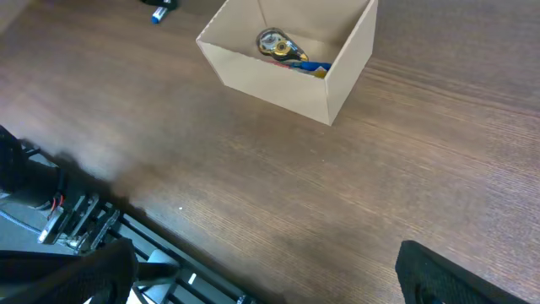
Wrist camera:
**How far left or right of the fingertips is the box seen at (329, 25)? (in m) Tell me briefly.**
0.088 meters to the right, roughly.

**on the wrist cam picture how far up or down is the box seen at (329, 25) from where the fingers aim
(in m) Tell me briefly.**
Around 0.072 meters up, I think.

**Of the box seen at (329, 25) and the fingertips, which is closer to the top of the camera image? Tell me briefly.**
The box seen at (329, 25) is nearer the top of the camera image than the fingertips.

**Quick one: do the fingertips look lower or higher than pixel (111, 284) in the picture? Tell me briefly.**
The fingertips are higher in the picture.

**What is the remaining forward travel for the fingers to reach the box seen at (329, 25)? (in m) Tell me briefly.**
Roughly 0.369 meters ahead of the tips.

